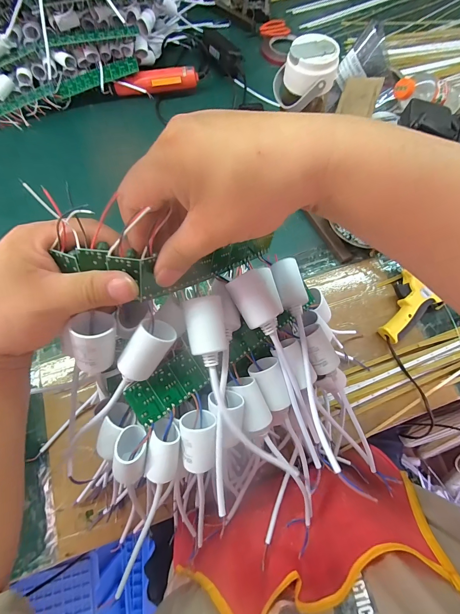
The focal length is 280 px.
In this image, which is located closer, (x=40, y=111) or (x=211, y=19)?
(x=40, y=111)

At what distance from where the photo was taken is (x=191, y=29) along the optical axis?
0.687 meters

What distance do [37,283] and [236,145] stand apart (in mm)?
142

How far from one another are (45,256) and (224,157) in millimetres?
130

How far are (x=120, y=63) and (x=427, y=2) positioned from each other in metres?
0.846

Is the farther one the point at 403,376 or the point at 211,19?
the point at 211,19

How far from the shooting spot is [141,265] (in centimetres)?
18.7

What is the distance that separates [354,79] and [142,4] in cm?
46.5

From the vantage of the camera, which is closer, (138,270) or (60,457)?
(138,270)

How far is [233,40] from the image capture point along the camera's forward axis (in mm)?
706

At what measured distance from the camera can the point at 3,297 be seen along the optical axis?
0.170 metres

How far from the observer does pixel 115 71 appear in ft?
2.010

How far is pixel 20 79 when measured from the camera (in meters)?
0.602

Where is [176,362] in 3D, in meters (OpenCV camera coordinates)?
(-0.046, 0.048, 0.244)

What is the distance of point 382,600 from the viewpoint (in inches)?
7.79

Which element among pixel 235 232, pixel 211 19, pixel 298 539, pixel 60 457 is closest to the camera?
pixel 235 232

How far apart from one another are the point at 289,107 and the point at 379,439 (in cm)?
60.8

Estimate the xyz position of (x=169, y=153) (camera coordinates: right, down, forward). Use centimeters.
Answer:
(-3.1, -8.0, 14.8)

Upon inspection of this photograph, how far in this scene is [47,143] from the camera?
0.645 m

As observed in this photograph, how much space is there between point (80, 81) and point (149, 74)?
152 mm

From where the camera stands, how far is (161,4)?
1.994ft

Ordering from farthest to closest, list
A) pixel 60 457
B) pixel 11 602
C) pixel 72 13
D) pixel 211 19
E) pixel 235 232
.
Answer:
pixel 211 19 > pixel 72 13 > pixel 60 457 > pixel 11 602 > pixel 235 232

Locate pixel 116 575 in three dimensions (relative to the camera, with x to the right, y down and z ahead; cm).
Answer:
(-27.0, 63.8, 67.6)
